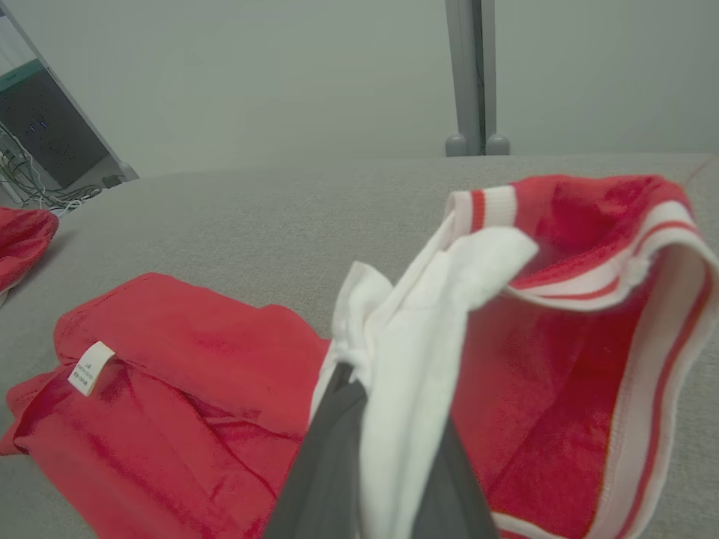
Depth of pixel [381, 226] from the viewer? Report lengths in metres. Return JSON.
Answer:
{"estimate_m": 0.300}
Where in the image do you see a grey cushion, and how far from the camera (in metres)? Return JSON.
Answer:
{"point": null, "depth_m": null}
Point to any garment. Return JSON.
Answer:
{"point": [195, 359]}
